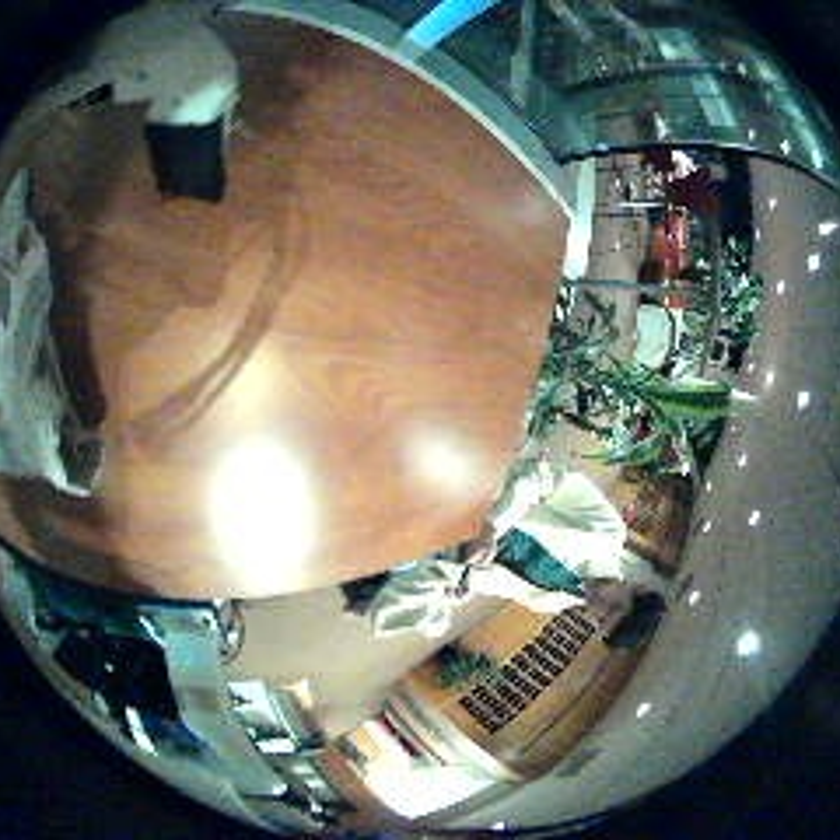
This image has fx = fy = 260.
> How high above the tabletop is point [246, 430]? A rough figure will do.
0 cm.
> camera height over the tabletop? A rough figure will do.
21 cm.
